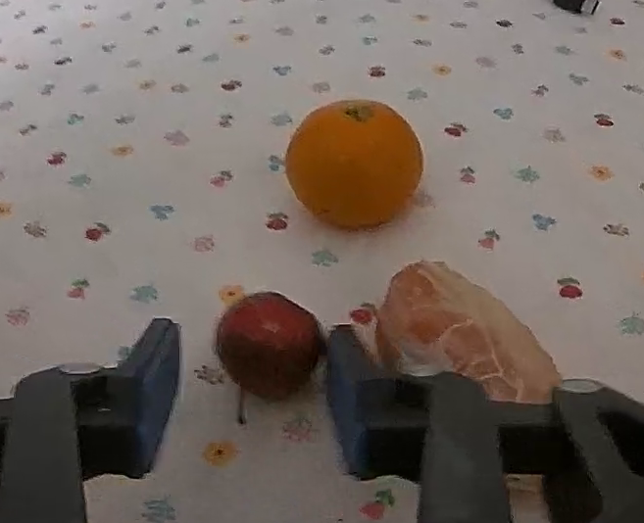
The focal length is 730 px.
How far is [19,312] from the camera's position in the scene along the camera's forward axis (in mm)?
198

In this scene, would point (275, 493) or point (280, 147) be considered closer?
point (275, 493)

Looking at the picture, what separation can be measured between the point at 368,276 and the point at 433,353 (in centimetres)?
4.7

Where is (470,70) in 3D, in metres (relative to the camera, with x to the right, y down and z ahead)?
(0.060, -0.074, 0.277)

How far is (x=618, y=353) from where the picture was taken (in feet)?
0.577

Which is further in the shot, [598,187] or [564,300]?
[598,187]

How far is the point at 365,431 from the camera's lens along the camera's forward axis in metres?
0.095

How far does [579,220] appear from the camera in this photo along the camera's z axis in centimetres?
21.2

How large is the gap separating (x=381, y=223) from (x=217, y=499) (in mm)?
98

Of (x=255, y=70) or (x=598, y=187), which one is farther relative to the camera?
(x=255, y=70)

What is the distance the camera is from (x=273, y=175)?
23.7 cm

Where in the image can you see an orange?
(352, 162)

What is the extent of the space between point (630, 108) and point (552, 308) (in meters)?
0.110

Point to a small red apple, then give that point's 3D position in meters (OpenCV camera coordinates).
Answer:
[268,345], at (-0.012, 0.019, 0.163)

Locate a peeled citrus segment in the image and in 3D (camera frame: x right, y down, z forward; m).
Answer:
(464, 334), at (0.032, 0.017, 0.163)

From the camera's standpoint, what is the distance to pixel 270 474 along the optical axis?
0.160 meters

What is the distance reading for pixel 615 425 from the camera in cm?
8.4

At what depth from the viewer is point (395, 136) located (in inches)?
8.05

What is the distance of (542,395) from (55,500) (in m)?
0.116

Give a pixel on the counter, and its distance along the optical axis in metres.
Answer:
[134,26], 0.329 metres

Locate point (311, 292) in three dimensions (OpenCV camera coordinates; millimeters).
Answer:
(-3, 8, 200)
